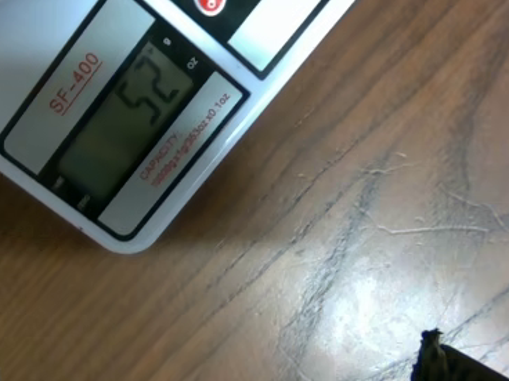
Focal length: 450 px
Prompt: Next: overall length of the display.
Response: ~5.2 centimeters.

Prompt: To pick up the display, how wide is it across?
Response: ~2.1 centimeters.

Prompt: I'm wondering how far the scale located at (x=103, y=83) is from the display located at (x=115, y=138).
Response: ~1.8 centimeters.

